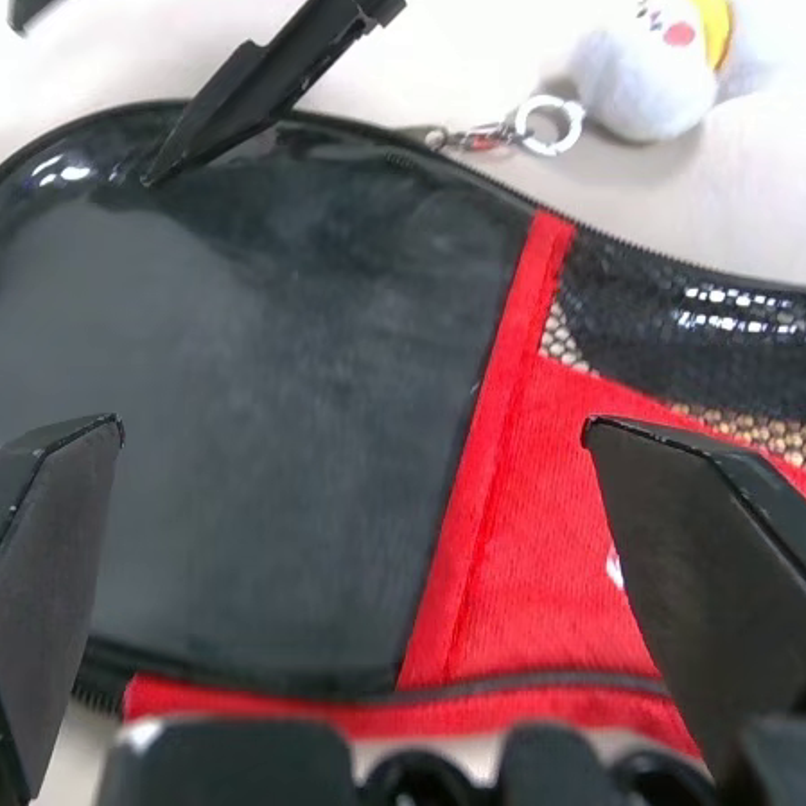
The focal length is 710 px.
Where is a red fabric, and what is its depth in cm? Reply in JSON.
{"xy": [523, 598], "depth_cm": 17.5}
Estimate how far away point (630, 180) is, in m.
0.26
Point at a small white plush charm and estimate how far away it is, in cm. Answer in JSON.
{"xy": [686, 51], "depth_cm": 24.3}
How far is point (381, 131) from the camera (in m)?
0.25
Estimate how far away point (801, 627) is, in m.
0.06
